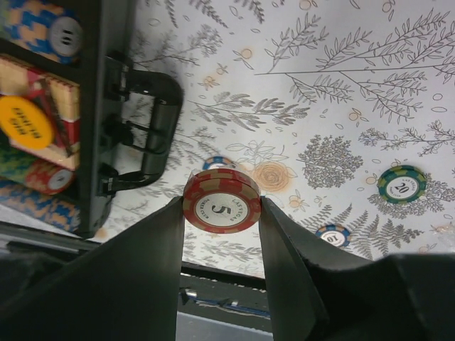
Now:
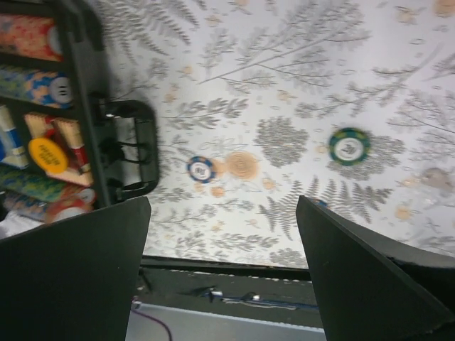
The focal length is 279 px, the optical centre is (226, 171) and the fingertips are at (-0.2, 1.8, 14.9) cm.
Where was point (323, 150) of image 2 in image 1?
[372, 181]
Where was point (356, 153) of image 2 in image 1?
[407, 193]
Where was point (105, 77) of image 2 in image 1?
[129, 33]
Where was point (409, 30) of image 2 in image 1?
out of view
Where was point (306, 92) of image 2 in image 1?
[382, 118]
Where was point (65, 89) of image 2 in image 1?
[69, 37]
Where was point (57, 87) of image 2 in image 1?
[60, 31]
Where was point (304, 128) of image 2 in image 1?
[361, 156]
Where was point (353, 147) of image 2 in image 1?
[407, 186]
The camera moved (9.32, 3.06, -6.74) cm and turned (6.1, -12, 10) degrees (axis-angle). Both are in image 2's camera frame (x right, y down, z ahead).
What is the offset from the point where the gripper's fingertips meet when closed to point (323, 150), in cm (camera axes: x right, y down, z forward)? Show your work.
Same point in image 1: (372, 181)
Lens distortion: small
Corrected for the turn = (372, 181) rotated by (-6.1, 12, -10) degrees = (460, 179)
Parallax in x = 460 - 323 = 137 px
Pixels from centre = 460 - 226 = 234 px
Depth = (focal length * move right - pixels from centre * move ahead) / parallax = (279 * 9.32 - 234 * (-6.74)) / 137 = (2600.28 - (-1577.16)) / 137 = 4177.44 / 137 = 30.5 cm
Right of the camera = (x - centre x) * depth / focal length = (323 - 226) * 30.5 / 279 = 10.6 cm
Down from the camera = (y - centre y) * depth / focal length = (150 - 171) * 30.5 / 279 = -2.3 cm
Offset = (right, down, depth) - fingertips = (10.6, -2.3, 30.5) - (-0.2, 1.8, 14.9) = (10.8, -4.1, 15.6) cm
Is that point where the fingertips would close? no
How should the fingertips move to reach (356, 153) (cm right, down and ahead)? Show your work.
Same point in image 1: (407, 193)
Lens distortion: small
Corrected for the turn = (407, 193) rotated by (-6.1, 12, -10) degrees = (511, 186)
Parallax in x = 511 - 356 = 155 px
Pixels from centre = 511 - 226 = 285 px
Depth = (focal length * move right - pixels from centre * move ahead) / parallax = (279 * 9.32 - 285 * (-6.74)) / 155 = (2600.28 - (-1920.9)) / 155 = 4521.18 / 155 = 29.2 cm
Right of the camera = (x - centre x) * depth / focal length = (356 - 226) * 29.2 / 279 = 13.6 cm
Down from the camera = (y - centre y) * depth / focal length = (153 - 171) * 29.2 / 279 = -1.9 cm
Offset = (right, down, depth) - fingertips = (13.6, -1.9, 29.2) - (-0.2, 1.8, 14.9) = (13.8, -3.7, 14.3) cm
Is that point where the fingertips would close? no
